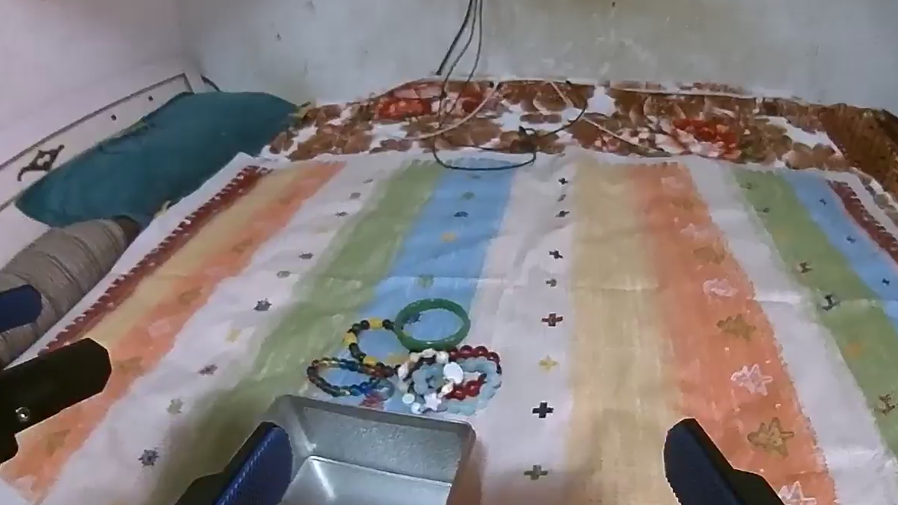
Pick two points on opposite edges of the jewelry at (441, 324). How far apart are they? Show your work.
Physical span ≈ 7.7 cm
Edge pixels: (393, 327), (469, 323)
Span in pixels = √((469 − 393)² + (327 − 323)²) = 76 px
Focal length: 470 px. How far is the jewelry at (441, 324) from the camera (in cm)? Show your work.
Depth = focal length × physical span ÷ span in pixels = 470 × 7.7 ÷ 76 = 47.6 cm
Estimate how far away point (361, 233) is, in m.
0.635
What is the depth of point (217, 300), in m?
0.522
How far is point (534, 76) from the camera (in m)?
1.033
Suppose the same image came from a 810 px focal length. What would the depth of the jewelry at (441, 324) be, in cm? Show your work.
Depth = focal length × physical span ÷ span in pixels = 810 × 7.7 ÷ 76 = 82.1 cm
